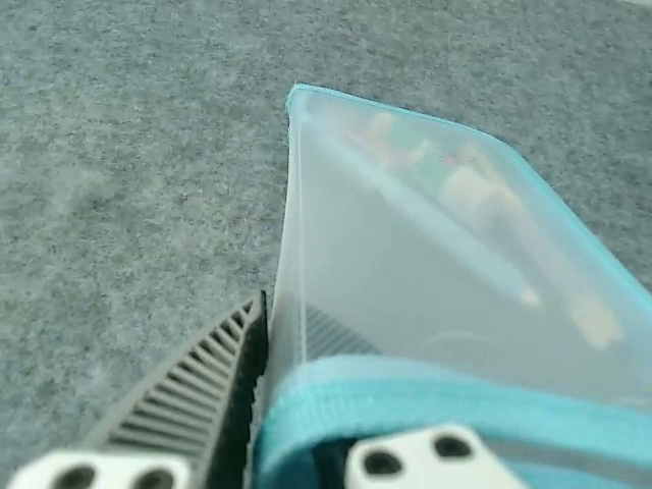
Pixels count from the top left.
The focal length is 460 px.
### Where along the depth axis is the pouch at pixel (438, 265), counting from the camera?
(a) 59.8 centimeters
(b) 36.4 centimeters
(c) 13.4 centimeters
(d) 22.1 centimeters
(d) 22.1 centimeters

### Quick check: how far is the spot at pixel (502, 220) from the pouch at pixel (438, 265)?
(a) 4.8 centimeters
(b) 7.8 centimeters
(a) 4.8 centimeters

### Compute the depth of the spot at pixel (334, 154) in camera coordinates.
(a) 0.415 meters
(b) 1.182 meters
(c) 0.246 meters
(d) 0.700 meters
(c) 0.246 meters

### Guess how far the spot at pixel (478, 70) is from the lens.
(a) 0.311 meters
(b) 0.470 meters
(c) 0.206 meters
(a) 0.311 meters

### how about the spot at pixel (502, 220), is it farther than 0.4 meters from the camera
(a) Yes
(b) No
(b) No

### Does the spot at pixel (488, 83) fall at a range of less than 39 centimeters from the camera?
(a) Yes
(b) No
(a) Yes

